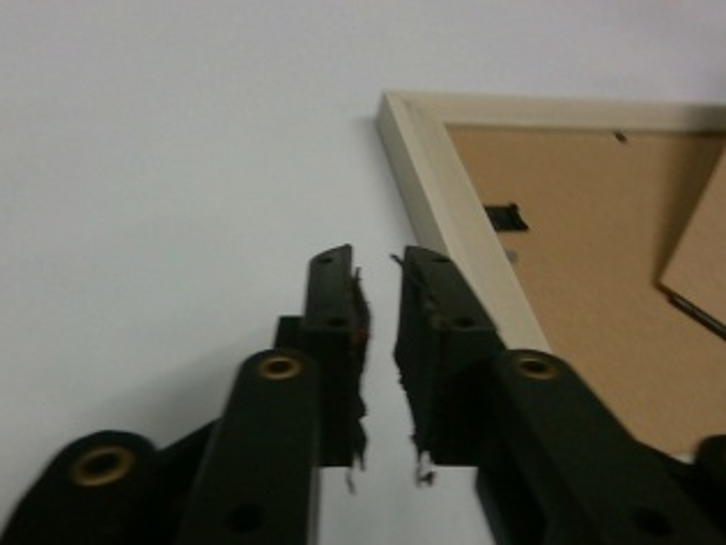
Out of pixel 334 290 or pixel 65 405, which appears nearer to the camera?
pixel 334 290

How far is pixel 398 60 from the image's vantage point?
29.4 centimetres

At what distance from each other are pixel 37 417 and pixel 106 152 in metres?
0.114

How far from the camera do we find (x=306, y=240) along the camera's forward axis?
0.198m

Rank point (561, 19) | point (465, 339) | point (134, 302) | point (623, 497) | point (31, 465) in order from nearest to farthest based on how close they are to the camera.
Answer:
point (623, 497), point (465, 339), point (31, 465), point (134, 302), point (561, 19)

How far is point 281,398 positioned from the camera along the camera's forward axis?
0.209ft

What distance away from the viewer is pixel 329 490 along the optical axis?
0.143 meters

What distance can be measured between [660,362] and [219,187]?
18.0 cm

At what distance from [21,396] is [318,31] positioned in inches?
9.89

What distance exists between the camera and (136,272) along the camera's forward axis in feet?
0.565

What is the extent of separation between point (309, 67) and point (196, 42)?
63mm

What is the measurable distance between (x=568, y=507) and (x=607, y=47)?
1.265 ft

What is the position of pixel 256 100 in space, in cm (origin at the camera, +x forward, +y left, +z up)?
(24.4, 5.3, 8.6)

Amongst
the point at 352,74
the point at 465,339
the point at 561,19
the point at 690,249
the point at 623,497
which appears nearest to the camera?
the point at 623,497

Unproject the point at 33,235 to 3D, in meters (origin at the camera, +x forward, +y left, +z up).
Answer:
(0.172, 0.119, 0.013)

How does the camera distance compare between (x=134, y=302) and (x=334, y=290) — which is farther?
(x=134, y=302)

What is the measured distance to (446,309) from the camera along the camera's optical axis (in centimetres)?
8.4

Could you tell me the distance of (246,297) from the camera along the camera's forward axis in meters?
0.176

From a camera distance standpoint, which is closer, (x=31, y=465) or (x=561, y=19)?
(x=31, y=465)

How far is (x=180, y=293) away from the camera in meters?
0.171

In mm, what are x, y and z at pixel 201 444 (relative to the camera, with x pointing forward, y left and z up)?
(63, 21, -22)

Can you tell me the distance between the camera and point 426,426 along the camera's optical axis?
0.268 ft

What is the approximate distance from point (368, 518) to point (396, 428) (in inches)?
1.12
